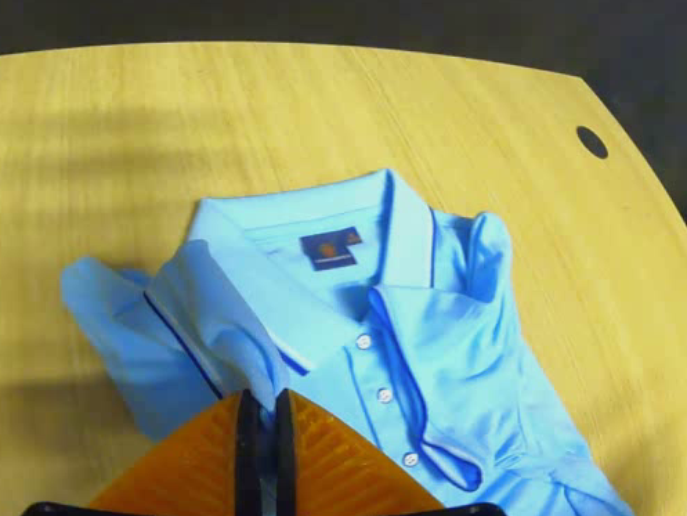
How far from the camera would you say the surface at <15, 461> is? Round it. Don't use digits.
Answer: fifteen centimetres
is the surface at <487, 266> nearer to camera compared to the surface at <409, 75>
(Y/N)
Answer: Y
What distance is there between the surface at <15, 461> and the surface at <487, 266>? Round it. Don't use digits.
Answer: thirty-one centimetres
Find the distance between the surface at <18, 465> and the surface at <470, 201>. Round it. Don't use digits.
Answer: thirty-seven centimetres
